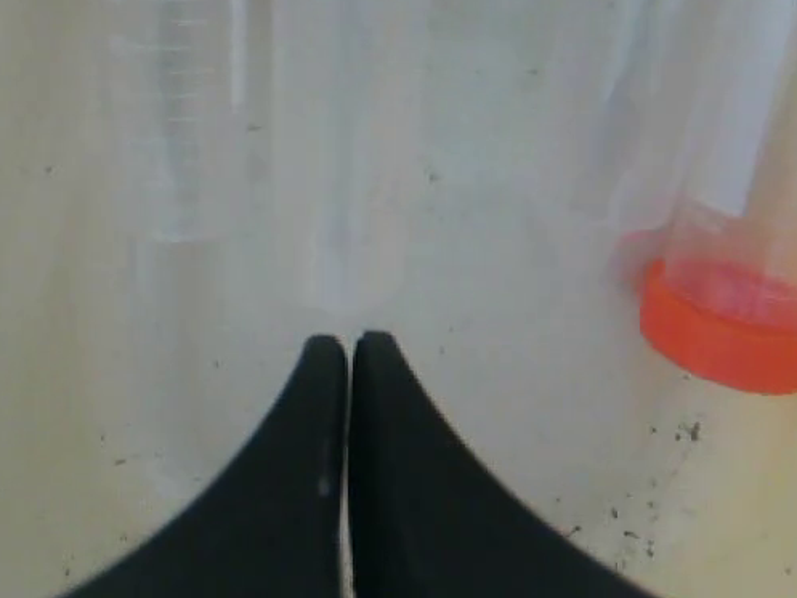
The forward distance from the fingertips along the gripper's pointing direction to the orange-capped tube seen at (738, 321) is 30 millimetres.
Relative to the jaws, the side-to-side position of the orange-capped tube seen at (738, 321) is 74 millimetres right.
